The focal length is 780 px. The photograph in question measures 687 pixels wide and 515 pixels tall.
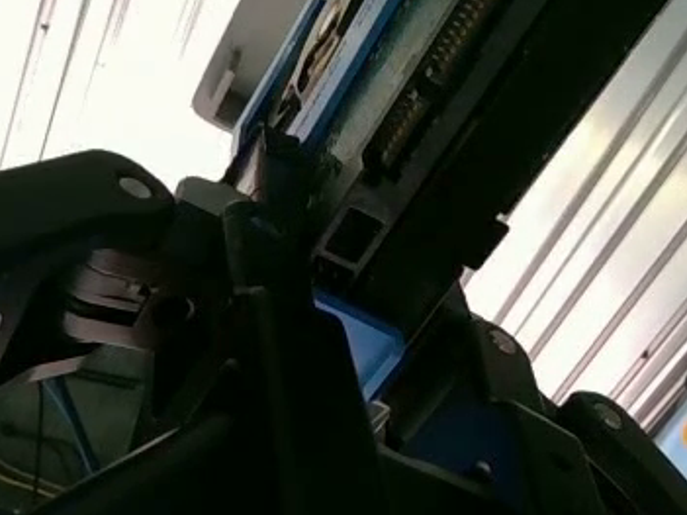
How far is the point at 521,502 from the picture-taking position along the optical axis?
0.090m

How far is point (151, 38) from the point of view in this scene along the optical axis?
0.464 meters

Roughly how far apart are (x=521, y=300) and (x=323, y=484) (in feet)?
1.680

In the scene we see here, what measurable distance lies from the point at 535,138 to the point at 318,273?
38mm

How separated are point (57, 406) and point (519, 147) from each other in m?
1.640

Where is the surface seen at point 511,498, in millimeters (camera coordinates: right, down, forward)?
(20, 28, 93)

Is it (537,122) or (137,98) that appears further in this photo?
(137,98)

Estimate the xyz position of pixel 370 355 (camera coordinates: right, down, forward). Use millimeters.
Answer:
(4, 15, 122)

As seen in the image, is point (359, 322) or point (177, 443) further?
point (359, 322)

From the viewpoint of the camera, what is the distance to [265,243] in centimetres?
11.1

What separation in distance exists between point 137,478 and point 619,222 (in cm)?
51.3

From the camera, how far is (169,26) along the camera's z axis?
460 millimetres

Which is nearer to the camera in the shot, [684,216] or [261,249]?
[261,249]

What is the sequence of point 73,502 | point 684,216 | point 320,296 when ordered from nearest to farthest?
point 73,502, point 320,296, point 684,216

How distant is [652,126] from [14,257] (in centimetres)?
48.8

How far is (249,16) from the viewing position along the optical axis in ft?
1.484

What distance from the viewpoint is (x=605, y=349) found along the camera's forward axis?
594 millimetres

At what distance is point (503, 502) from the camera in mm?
92

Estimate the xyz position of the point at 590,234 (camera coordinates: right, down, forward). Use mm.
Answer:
(168, -16, 544)

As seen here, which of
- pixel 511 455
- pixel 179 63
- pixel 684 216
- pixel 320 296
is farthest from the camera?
pixel 684 216

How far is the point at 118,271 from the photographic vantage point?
0.105 metres

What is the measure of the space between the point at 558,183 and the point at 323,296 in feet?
1.420

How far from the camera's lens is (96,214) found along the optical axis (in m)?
0.098
